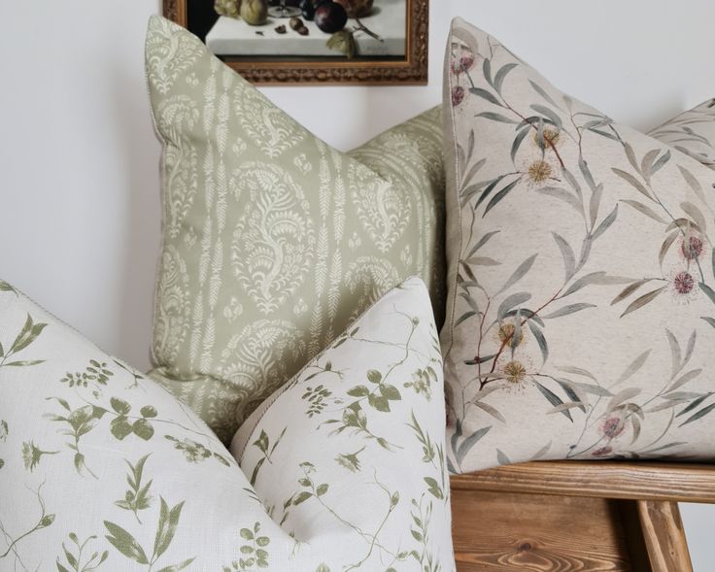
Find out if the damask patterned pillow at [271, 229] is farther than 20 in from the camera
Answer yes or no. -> Yes
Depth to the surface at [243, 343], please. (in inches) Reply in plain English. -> Measured from the camera, the surface at [243, 343] is 42.6 in away.
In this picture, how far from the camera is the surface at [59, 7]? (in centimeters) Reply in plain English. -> The surface at [59, 7] appears at a camera distance of 138.2 cm.
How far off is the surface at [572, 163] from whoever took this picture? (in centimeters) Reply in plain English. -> The surface at [572, 163] lies at roughly 108.8 cm from the camera.
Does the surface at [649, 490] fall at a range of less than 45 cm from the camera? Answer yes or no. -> No
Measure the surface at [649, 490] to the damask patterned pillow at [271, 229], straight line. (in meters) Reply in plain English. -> The direct distance between the surface at [649, 490] and the damask patterned pillow at [271, 229] works out to 0.488 m.
